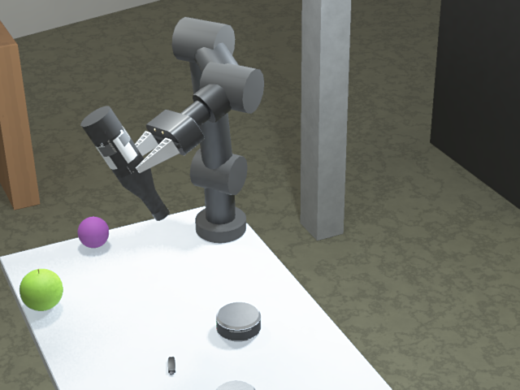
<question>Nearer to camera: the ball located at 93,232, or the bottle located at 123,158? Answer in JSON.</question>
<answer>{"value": "bottle"}</answer>
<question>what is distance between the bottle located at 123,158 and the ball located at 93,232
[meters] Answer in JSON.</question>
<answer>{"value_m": 0.38}</answer>
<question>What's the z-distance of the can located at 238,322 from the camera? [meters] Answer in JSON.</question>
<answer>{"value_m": 1.90}</answer>
